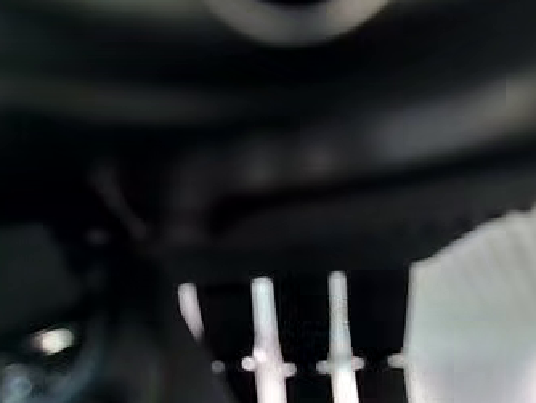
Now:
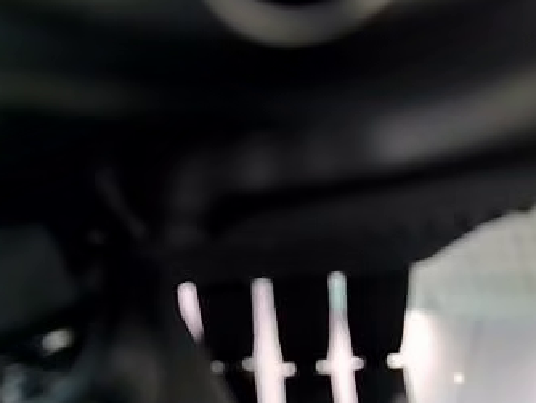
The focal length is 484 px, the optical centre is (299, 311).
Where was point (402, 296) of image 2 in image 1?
on the gripper
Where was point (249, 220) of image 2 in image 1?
on the gripper
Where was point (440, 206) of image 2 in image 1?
on the gripper
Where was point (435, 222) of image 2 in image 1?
on the gripper
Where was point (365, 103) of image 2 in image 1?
on the gripper
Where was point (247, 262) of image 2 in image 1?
on the gripper
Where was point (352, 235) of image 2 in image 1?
on the gripper
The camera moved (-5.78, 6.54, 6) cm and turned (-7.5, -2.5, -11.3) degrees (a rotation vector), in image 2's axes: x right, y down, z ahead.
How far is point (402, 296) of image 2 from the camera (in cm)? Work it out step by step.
Match in image 1: it moves with the camera, so can't triangulate
Depth by eye ≈ 11.3 cm
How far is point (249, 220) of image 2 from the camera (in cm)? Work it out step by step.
Match in image 1: it moves with the camera, so can't triangulate
Depth by eye ≈ 6.1 cm
